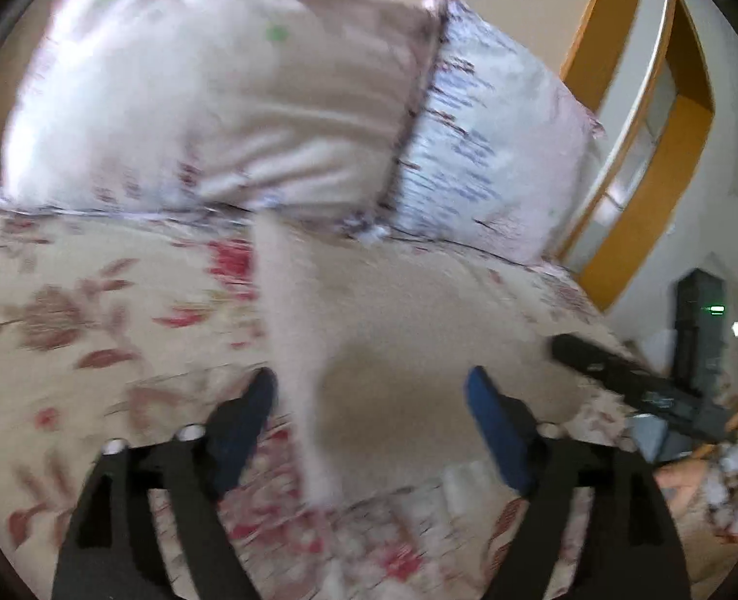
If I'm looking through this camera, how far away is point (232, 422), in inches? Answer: Maybe 3.1 inches.
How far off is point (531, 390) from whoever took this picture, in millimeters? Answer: Its depth is about 203 millimeters.
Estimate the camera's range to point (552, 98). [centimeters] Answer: That's 35.2 centimeters.
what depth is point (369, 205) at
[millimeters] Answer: About 366 millimeters from the camera.
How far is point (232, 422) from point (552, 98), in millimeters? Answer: Estimated: 587 millimeters.
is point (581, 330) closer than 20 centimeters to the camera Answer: no
